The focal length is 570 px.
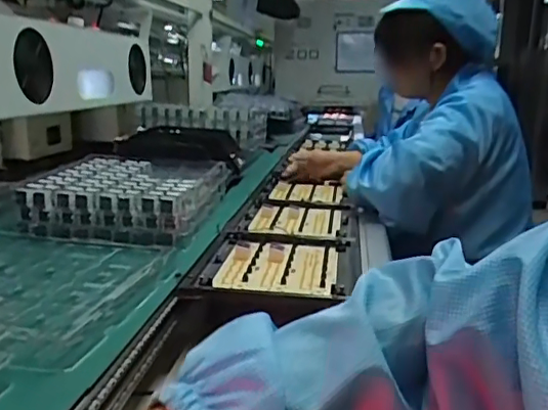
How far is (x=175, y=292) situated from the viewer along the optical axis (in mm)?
728

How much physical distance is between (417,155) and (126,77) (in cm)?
66.9

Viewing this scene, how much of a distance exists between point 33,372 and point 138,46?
38.57 inches

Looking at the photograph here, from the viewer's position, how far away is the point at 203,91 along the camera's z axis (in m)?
1.933

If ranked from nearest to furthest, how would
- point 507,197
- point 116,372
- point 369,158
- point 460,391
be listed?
point 460,391 < point 116,372 < point 369,158 < point 507,197

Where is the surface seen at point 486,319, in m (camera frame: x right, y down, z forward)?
(0.112, 0.061, 0.299)

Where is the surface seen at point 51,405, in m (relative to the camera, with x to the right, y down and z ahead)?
(-0.190, 0.172, 0.488)

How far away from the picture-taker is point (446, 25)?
121.8cm

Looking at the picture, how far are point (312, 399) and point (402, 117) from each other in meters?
2.632

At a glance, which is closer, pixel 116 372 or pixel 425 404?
pixel 425 404

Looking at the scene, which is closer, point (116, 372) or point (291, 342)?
point (291, 342)

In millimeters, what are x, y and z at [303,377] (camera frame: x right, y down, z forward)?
(16, 96, 314)

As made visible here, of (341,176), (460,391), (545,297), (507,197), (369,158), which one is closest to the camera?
(545,297)

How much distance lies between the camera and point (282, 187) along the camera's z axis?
1378mm

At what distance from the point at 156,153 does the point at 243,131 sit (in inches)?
17.84

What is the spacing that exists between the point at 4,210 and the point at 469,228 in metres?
0.874

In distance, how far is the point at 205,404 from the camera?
0.291 metres

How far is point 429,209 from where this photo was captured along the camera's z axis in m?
1.102

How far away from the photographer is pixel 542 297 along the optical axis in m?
0.295

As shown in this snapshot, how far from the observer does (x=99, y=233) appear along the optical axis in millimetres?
884

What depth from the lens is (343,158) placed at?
4.697 ft

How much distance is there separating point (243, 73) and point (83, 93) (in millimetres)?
1631
